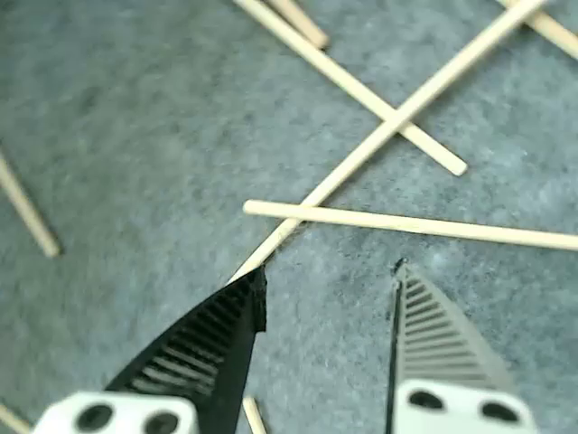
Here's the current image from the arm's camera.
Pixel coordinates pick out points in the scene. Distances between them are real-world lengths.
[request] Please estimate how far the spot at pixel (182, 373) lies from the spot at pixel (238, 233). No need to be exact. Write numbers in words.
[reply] Eight centimetres.
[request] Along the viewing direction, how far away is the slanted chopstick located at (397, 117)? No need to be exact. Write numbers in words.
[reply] Fourteen centimetres.
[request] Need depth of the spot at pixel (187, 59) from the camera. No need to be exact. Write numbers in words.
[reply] Sixteen centimetres.
